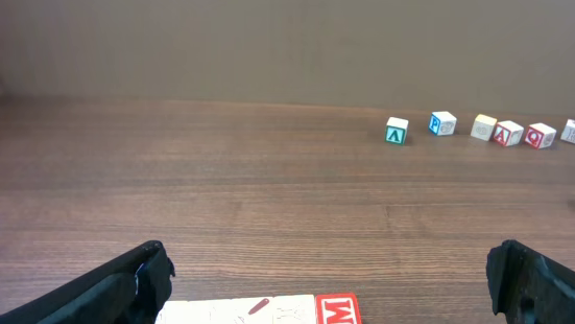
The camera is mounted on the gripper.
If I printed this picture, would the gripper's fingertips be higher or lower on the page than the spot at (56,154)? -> lower
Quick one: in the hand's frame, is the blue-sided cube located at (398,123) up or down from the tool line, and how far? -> 131 mm down
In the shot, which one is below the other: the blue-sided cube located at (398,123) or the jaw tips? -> the jaw tips
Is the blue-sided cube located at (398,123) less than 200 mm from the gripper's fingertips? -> no
